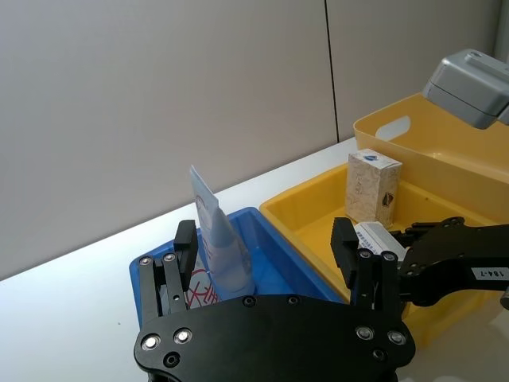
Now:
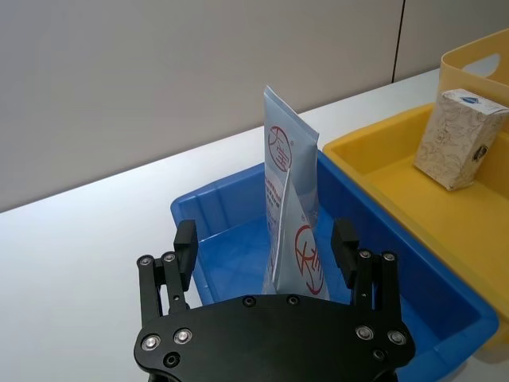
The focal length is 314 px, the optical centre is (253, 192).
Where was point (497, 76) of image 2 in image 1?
[412, 132]
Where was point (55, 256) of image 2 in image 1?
[33, 320]
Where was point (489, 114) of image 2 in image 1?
[382, 168]
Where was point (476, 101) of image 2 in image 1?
[375, 158]
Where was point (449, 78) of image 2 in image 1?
[361, 140]
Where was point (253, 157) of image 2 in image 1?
hidden
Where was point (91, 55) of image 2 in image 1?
[69, 147]
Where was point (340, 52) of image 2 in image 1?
[284, 123]
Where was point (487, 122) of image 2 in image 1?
[383, 175]
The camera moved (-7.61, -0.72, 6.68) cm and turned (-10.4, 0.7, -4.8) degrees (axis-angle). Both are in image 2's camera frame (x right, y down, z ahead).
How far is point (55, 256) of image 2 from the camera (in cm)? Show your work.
In image 1: (33, 320)
Lens distortion: small
With the camera's turn undone = (33, 320) rotated by (10.4, -0.7, 4.8) degrees = (31, 241)
Parallax in x = 31 − 55 = -24 px
Pixels from centre = 31 − 253 = -222 px
Depth = (focal length × move right − pixels from centre × move ahead) / parallax = (314 × (-7.61) − (-222) × 6.68) / (-24) = (-2389.54 − (-1482.96)) / (-24) = -906.58 / (-24) = 37.8 cm
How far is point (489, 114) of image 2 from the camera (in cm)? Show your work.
In image 1: (382, 168)
Lens distortion: small
With the camera's turn undone = (382, 168) rotated by (10.4, -0.7, 4.8) degrees = (385, 121)
Parallax in x = 385 − 489 = -104 px
Pixels from centre = 385 − 253 = 132 px
Depth = (focal length × move right − pixels from centre × move ahead) / parallax = (314 × (-7.61) − 132 × 6.68) / (-104) = (-2389.54 − 881.76) / (-104) = -3271.3 / (-104) = 31.5 cm
